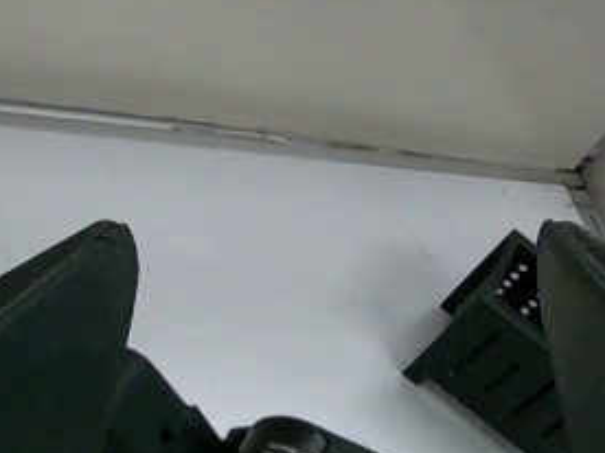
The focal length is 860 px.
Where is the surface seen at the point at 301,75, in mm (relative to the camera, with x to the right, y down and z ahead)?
(0, -152, 852)

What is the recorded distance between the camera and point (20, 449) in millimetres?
104

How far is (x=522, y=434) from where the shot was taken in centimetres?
75.5

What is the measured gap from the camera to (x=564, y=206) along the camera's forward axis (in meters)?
1.05

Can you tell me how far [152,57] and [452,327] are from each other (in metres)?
0.36

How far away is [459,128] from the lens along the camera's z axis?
0.99 m

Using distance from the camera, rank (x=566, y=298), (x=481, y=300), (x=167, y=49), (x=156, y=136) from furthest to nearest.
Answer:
(x=156, y=136) > (x=167, y=49) > (x=481, y=300) > (x=566, y=298)

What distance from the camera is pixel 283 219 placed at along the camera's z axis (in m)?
0.84

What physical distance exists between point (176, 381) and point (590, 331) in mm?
598

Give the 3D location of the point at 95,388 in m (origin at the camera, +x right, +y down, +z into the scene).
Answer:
(-0.030, 0.023, 0.130)

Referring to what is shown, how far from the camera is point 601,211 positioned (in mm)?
1102

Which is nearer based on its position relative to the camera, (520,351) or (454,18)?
(520,351)

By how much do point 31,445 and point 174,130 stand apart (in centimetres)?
75.7

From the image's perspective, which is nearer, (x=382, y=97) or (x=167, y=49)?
(x=167, y=49)

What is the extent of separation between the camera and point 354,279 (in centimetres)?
83.0

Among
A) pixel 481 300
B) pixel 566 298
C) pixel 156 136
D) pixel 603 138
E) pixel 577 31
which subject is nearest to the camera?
pixel 566 298

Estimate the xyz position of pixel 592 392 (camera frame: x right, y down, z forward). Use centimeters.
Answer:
(3.8, 2.2, 11.3)

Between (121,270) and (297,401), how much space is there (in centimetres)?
59.5

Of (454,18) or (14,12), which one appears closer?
(14,12)

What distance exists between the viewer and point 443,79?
910 millimetres

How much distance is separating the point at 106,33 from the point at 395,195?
13.83 inches

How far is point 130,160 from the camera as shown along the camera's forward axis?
80.0 cm
